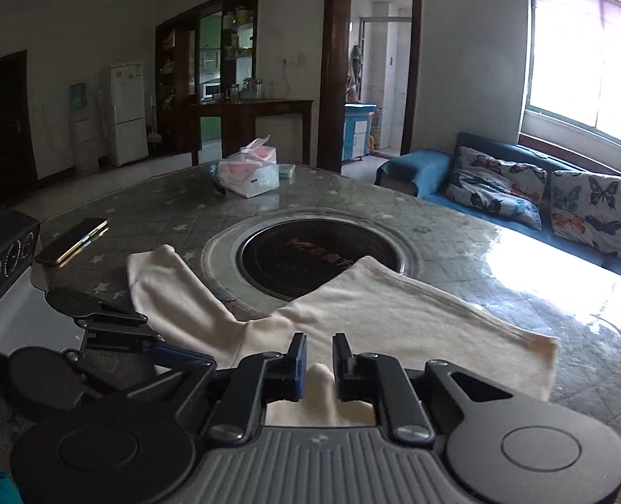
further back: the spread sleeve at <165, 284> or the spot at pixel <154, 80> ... the spot at pixel <154, 80>
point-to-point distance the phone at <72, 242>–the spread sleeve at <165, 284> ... 0.9 feet
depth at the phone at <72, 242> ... 1.5 feet
